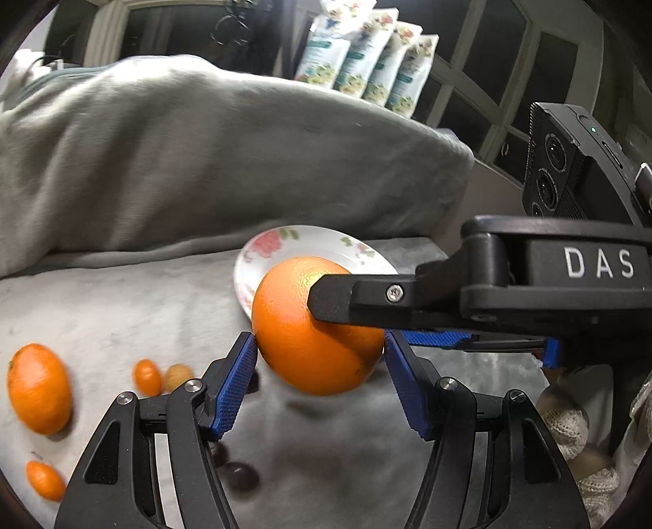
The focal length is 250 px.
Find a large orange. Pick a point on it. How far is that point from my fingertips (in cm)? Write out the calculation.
Where the fingertips would meet: pixel (320, 335), depth ≈ 13.1 cm
Large orange: pixel (318, 357), depth ≈ 9.7 cm
Forward = object depth - fingertip depth = 9.7 - 13.1 = -3.4 cm
Right of the fingertips ≈ -0.1 cm
Down from the fingertips ≈ 0.0 cm
Straight-line distance = √(forward² + right² + down²) = √((-3.4)² + (-0.1)² + 0.0²) = 3.4 cm
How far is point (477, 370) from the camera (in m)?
0.231
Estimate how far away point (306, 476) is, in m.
0.129
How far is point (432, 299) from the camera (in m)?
0.060
